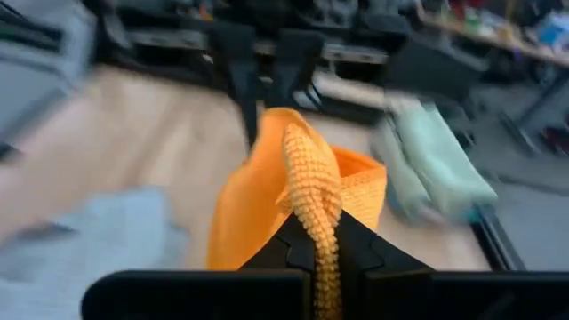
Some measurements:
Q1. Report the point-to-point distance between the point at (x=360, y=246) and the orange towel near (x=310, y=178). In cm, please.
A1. approximately 2.5 cm

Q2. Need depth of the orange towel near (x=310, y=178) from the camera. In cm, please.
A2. approximately 8.5 cm

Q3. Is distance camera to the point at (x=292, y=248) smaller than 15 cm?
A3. yes

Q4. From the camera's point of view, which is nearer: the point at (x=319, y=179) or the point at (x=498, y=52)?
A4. the point at (x=319, y=179)

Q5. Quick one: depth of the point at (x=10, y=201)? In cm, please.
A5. approximately 33.3 cm

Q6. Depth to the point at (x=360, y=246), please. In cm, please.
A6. approximately 6.8 cm

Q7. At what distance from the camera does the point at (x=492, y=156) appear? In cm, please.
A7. approximately 227.1 cm

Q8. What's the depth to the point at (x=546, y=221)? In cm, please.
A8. approximately 185.4 cm

